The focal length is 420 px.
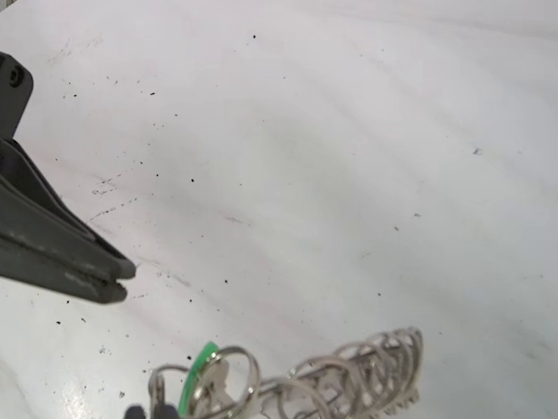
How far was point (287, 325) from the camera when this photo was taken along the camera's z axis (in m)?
0.258

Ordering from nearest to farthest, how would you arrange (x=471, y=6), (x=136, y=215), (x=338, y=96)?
(x=136, y=215)
(x=338, y=96)
(x=471, y=6)

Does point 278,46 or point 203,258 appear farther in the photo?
point 278,46

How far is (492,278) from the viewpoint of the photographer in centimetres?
26.3

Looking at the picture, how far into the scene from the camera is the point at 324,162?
1.005 feet

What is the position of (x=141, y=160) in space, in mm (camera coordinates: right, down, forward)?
(-111, -38, 326)

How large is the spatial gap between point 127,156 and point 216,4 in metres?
0.173

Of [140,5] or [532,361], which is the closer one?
[532,361]

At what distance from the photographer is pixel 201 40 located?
0.381 meters

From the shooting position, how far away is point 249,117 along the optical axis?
1.089 feet

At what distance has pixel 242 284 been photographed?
0.271 metres

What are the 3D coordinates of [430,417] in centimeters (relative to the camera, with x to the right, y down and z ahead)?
(6.6, 9.2, 23.4)

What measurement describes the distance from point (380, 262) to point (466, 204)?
0.058 m

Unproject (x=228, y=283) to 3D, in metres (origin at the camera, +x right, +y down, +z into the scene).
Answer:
(-0.034, 0.044, 0.273)

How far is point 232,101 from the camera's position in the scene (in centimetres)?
34.3

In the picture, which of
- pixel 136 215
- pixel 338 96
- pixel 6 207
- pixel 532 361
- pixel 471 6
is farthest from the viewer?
pixel 471 6

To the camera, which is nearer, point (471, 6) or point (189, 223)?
point (189, 223)

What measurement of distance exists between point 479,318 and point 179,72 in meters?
0.271

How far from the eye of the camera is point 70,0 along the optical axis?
0.450 metres

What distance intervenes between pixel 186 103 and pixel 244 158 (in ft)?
0.259

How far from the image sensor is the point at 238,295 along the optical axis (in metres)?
0.268

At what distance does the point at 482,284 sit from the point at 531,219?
0.145ft

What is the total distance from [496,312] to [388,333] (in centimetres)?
5.0
